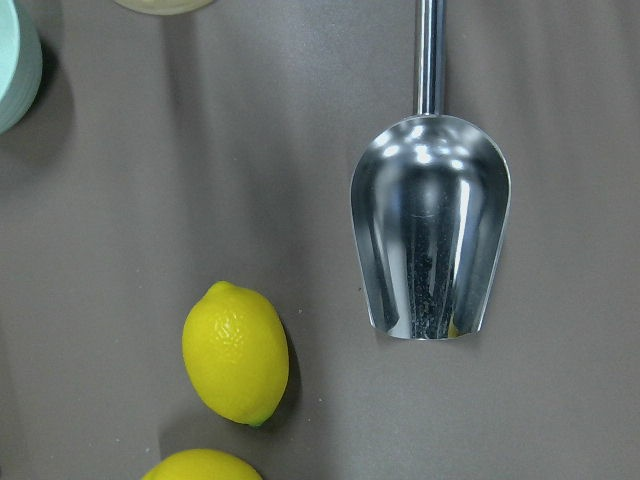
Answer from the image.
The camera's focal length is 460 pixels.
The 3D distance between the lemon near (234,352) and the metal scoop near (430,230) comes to 14.1 cm.
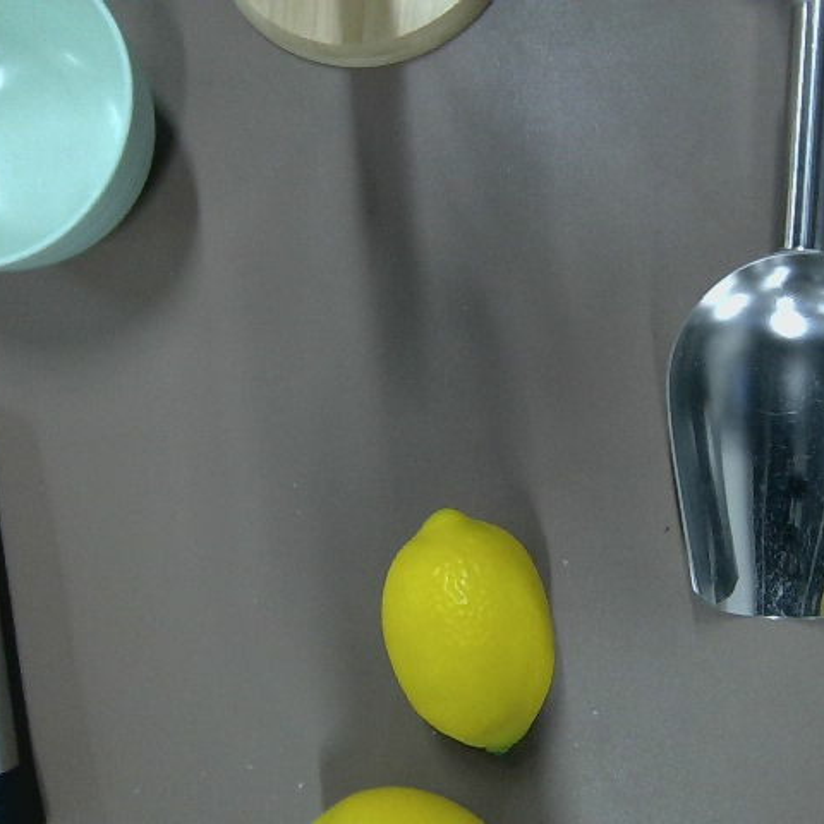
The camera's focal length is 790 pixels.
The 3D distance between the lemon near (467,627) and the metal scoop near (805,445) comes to 14.6 cm.
